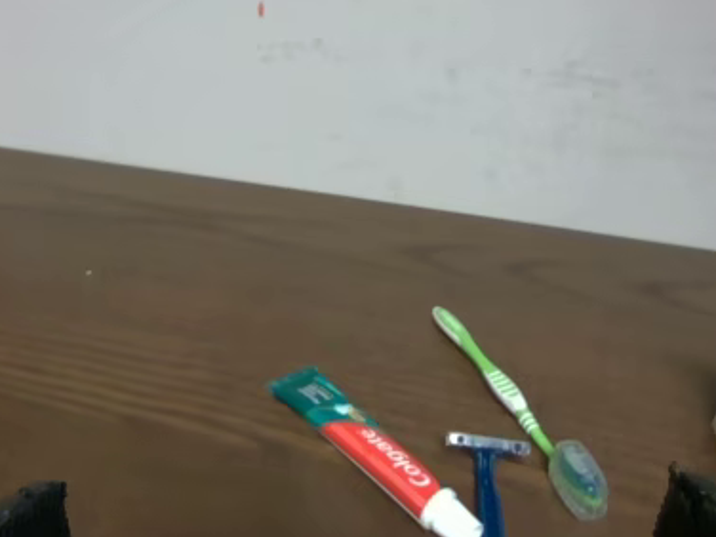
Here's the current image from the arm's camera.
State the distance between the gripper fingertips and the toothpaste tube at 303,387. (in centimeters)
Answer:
26.4 centimeters.
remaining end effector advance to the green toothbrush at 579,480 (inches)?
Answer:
6.5 inches.
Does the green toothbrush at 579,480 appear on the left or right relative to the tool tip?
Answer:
Right.
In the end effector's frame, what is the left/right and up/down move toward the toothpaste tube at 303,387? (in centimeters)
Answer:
Left by 2.9 centimeters; down by 13.5 centimeters.
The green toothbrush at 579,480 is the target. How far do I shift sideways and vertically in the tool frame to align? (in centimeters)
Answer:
Right by 11.3 centimeters; down by 14.9 centimeters.
